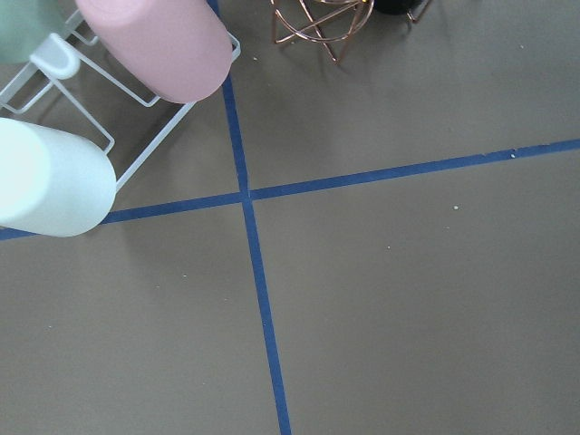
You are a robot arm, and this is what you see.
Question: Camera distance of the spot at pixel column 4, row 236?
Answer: 0.372 meters.

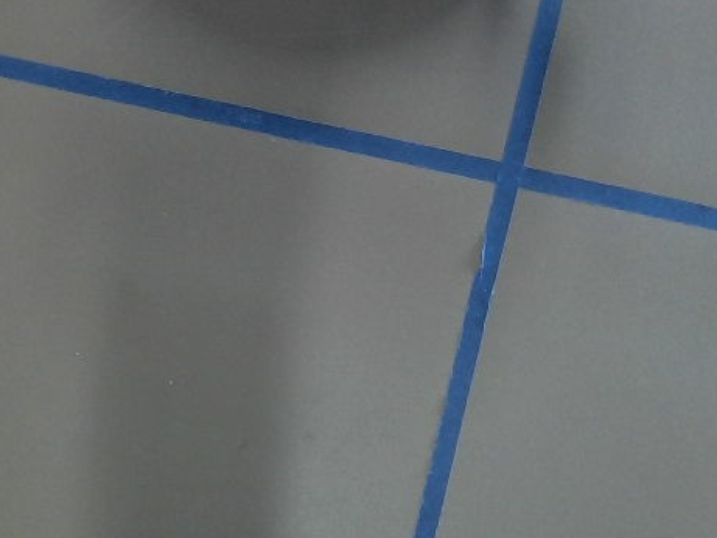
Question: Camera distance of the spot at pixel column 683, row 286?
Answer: 0.332 meters.

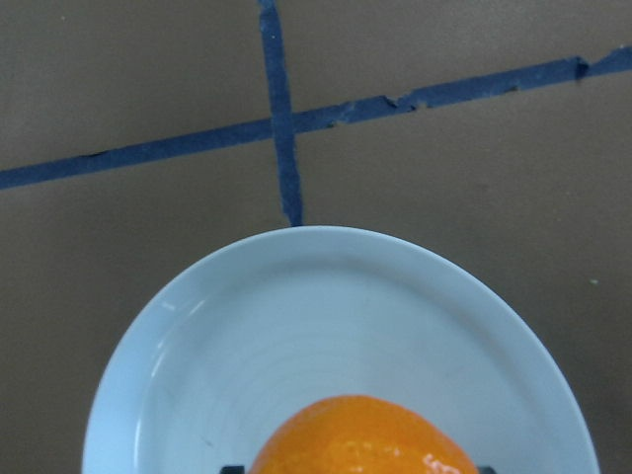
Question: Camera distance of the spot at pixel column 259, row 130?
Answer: 0.210 meters.

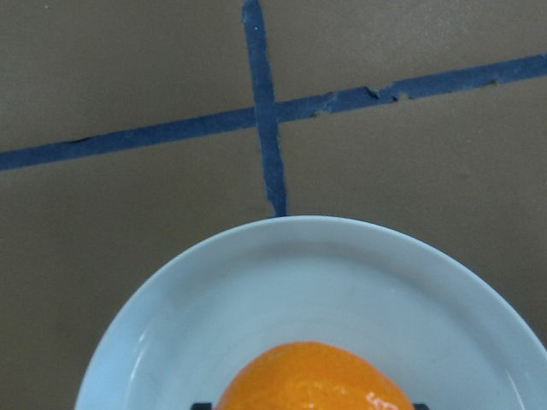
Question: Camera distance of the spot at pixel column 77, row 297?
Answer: 0.186 meters.

